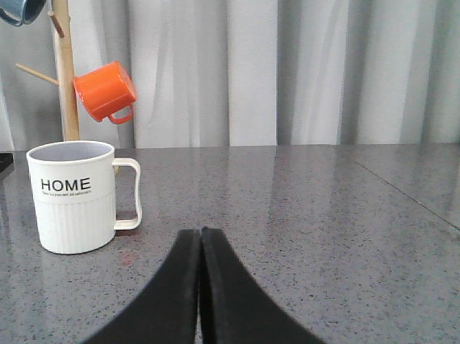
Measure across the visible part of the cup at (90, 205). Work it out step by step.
Actual span: about 11.8 cm
Edges: (80, 140), (97, 248)
Apparent span = sqrt((97 - 80)^2 + (248 - 140)^2) = 109 px
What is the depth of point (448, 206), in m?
0.507
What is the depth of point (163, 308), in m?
0.074
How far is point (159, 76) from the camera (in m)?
0.721
